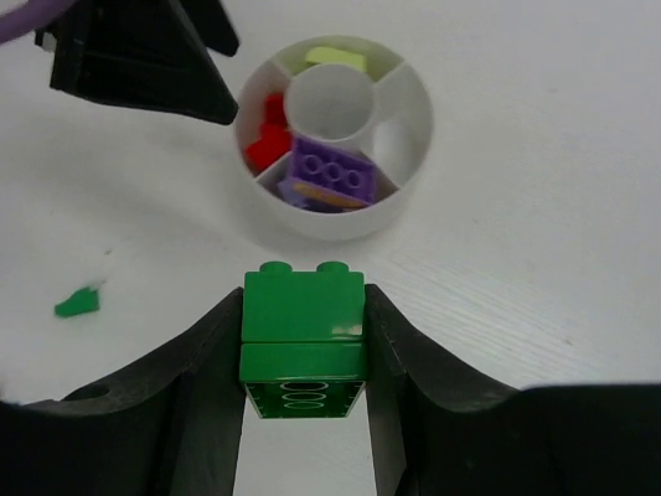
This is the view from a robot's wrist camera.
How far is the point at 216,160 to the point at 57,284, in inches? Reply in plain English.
As the crow flies, the point at 216,160 to the point at 57,284 is 7.0in.
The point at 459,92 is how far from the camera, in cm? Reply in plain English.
The point at 459,92 appears at a camera distance of 46.1cm.
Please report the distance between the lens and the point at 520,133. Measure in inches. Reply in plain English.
Measured from the camera, the point at 520,133 is 17.6in away.
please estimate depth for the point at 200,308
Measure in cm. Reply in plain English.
Measured from the camera, the point at 200,308 is 41.8cm away.
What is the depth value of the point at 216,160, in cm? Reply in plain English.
The point at 216,160 lies at roughly 45.3cm from the camera.
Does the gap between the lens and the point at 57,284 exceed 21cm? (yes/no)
Yes
